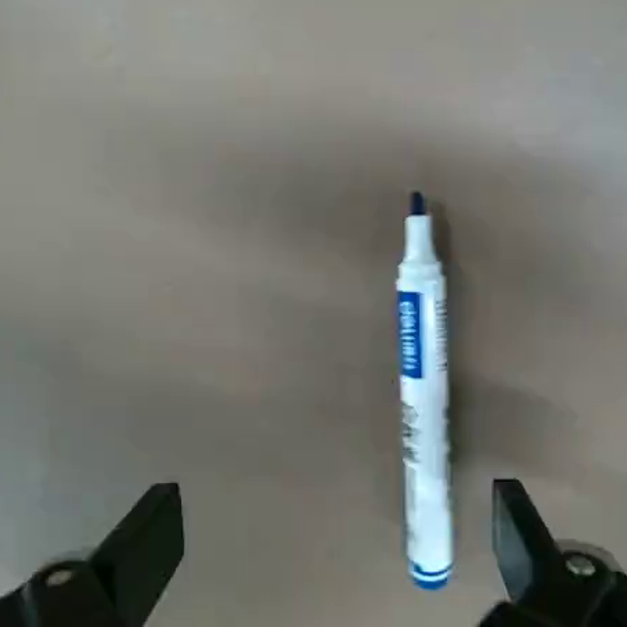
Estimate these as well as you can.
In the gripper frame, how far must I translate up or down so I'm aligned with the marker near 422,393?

2.1 centimeters up.

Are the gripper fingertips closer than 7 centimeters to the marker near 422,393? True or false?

True.

